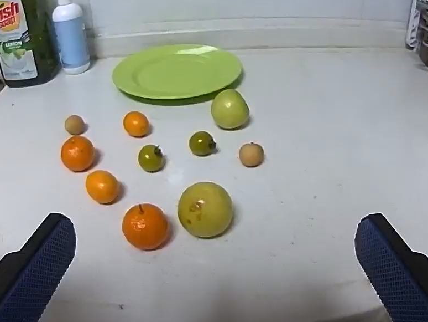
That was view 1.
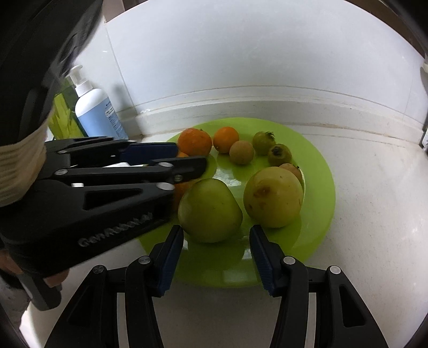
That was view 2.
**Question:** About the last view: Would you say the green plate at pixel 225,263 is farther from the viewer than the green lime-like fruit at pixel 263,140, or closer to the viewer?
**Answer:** closer

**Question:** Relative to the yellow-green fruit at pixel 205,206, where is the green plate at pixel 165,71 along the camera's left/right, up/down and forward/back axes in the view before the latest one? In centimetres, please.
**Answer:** left by 8.0, up by 15.2, forward by 32.5

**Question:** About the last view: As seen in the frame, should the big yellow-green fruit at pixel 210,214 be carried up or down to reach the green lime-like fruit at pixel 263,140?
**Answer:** up

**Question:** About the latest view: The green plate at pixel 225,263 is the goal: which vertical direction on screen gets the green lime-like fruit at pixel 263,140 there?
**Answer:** down

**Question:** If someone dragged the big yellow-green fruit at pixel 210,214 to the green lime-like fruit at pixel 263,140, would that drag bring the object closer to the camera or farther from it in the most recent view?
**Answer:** farther

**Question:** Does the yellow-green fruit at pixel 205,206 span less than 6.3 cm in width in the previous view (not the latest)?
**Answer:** Yes.

